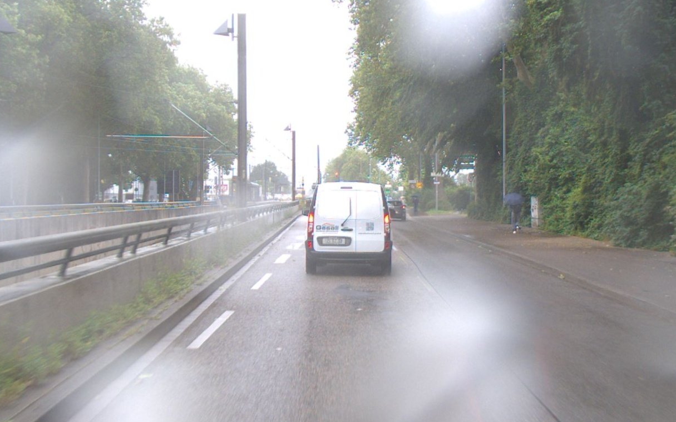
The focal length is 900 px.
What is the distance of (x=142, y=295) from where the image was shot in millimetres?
10842

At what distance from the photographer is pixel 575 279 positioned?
17.7 m

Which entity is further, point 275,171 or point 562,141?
point 562,141

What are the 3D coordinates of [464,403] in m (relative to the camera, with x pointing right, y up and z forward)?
(0.95, -1.38, 6.76)

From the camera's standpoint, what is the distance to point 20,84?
186 feet

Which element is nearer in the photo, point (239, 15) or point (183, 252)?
point (183, 252)

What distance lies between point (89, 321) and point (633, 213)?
68.7 ft

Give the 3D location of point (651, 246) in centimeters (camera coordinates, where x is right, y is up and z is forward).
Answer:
(890, -96, 2543)

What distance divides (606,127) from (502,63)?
2132cm

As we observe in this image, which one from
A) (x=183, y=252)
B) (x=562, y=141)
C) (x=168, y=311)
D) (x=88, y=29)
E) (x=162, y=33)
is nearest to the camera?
(x=168, y=311)

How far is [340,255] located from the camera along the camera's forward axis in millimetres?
17011

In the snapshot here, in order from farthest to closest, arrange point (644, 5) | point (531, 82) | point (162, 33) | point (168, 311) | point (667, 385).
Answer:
point (162, 33) → point (531, 82) → point (644, 5) → point (168, 311) → point (667, 385)

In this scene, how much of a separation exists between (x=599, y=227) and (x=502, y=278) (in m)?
15.3

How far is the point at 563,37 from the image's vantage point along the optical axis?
2857 cm

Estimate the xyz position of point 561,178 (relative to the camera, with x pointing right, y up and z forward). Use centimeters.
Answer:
(926, 129, 3703)

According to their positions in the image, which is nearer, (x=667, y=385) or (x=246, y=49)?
(x=667, y=385)

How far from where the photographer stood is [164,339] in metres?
9.66

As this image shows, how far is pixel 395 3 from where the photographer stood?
144 ft

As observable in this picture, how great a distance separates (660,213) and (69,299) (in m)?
21.1

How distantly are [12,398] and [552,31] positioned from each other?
84.2 ft

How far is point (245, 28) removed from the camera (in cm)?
2769

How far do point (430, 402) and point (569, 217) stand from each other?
97.4ft

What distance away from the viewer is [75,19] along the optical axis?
216 ft
